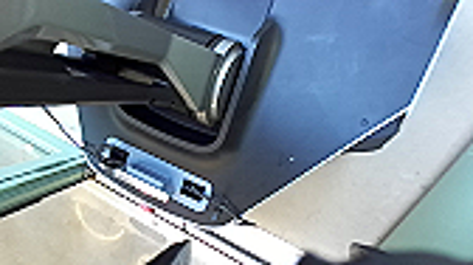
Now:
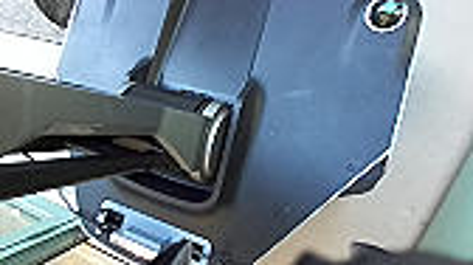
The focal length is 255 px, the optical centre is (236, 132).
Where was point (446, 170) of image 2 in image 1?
[460, 138]
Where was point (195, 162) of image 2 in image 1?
[202, 100]
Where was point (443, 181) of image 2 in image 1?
[454, 149]
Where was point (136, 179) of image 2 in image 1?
[142, 116]
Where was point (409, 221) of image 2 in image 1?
[410, 184]
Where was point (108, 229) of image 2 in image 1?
[112, 164]
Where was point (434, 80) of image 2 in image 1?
[471, 39]
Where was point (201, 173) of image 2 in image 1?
[207, 114]
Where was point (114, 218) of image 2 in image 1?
[118, 155]
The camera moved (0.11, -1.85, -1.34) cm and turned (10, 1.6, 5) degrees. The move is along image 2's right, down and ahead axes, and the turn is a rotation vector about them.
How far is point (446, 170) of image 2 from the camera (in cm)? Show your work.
Same point in image 1: (460, 138)
Lens distortion: small
With the camera's turn undone = (460, 138) rotated by (-10, -1.6, -5) degrees = (452, 163)
Parallax in y = 163 - 170 = -7 px, too small to triangulate
Depth by eye: about 56.8 cm
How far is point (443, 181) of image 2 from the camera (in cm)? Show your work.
Same point in image 1: (454, 149)
Lens distortion: small
With the camera's turn undone = (454, 149) rotated by (-10, -1.6, -5) degrees = (449, 175)
Parallax in x = 449 - 443 = 6 px, too small to triangulate
Depth by eye: about 57.1 cm
